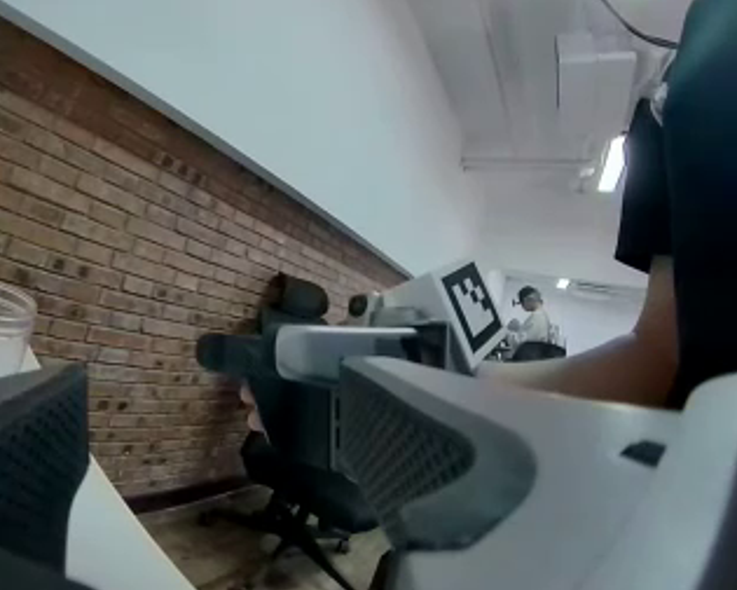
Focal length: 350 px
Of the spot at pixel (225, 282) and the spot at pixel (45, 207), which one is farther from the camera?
the spot at pixel (225, 282)

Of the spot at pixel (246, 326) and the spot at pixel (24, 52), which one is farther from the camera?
the spot at pixel (246, 326)

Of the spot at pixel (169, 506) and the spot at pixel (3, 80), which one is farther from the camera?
the spot at pixel (169, 506)

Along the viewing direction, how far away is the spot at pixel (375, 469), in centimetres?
9.2 cm

